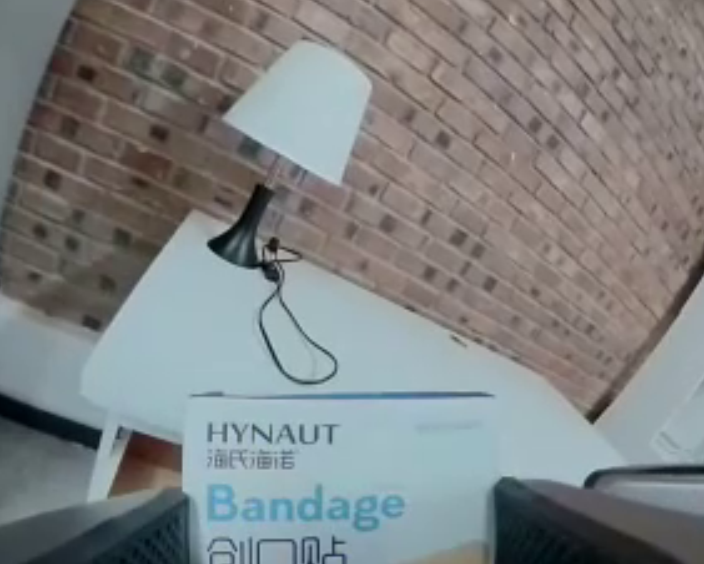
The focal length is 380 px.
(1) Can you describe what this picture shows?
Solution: A gripper holds a box with printed lettering in front of a white table with a lamp on it, against a brick wall.
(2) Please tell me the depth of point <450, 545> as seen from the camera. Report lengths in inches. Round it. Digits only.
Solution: 3
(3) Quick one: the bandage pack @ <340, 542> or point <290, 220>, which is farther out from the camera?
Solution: point <290, 220>
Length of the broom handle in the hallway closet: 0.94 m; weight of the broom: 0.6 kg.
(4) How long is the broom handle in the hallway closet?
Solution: The broom handle is 0.94 m long.
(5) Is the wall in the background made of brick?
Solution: Yes, it is.
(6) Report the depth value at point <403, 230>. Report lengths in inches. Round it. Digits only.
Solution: 36
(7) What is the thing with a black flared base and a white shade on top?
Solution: A table lamp
